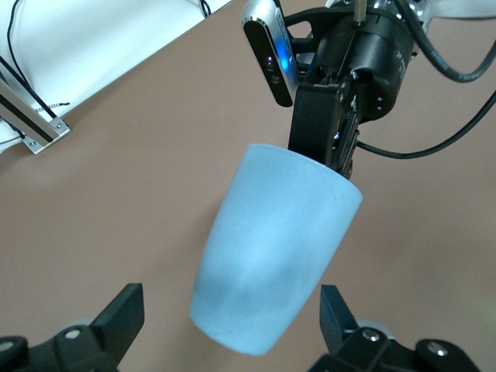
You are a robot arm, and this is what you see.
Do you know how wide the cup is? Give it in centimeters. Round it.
8 cm.
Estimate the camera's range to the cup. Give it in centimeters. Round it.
18 cm.
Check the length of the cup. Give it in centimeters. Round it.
12 cm.
